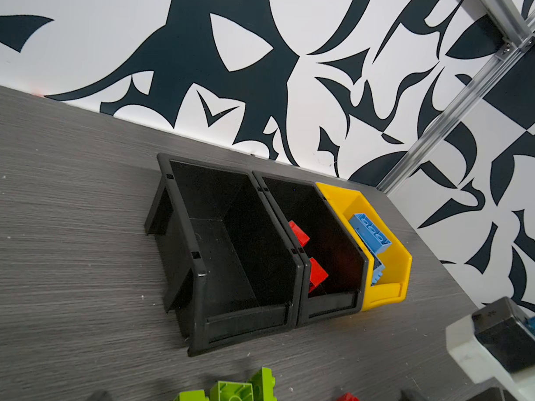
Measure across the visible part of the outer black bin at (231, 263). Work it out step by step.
Physical size ≈ 18.4 cm
Opposite edges: (199, 162), (248, 338)
Apparent size = √((248 - 199)² + (338 - 162)²) = 183 px
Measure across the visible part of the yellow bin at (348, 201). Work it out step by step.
Physical size ≈ 18.5 cm
Opposite edges: (353, 189), (393, 302)
Apparent size = √((393 - 353)² + (302 - 189)²) = 120 px
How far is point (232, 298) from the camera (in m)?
0.329
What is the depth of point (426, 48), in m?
0.649
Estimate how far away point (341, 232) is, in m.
0.384
